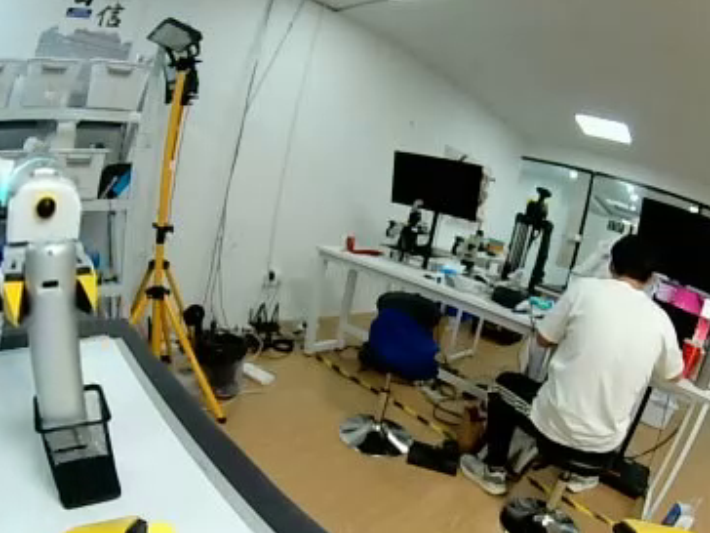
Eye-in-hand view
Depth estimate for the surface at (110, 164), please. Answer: 1.774 metres
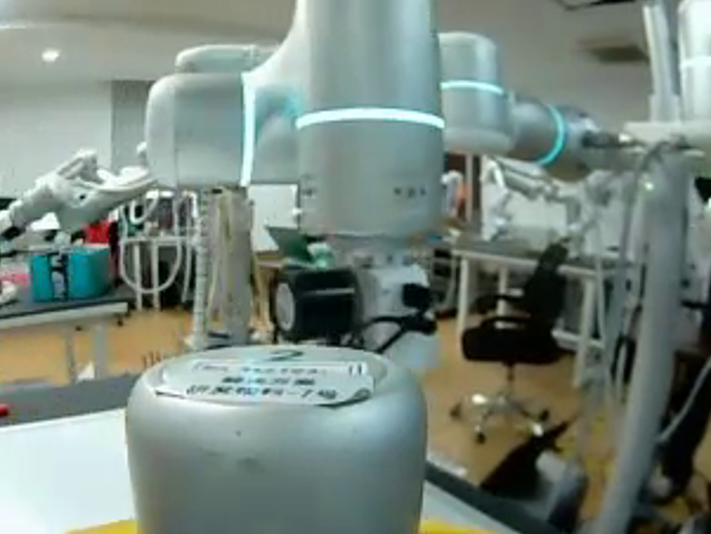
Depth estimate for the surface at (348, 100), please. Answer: 0.292 metres
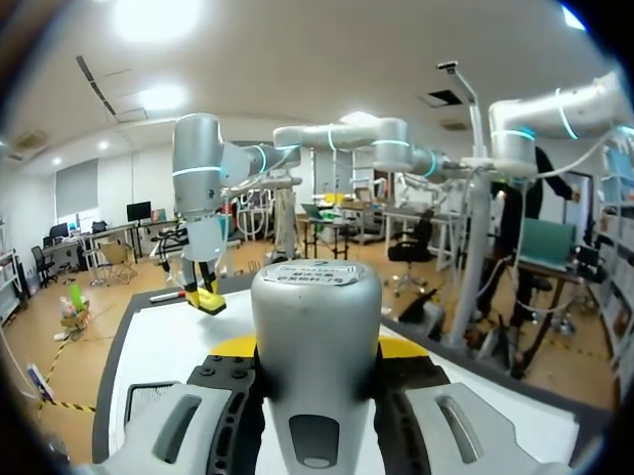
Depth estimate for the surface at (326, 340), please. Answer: 0.065 metres
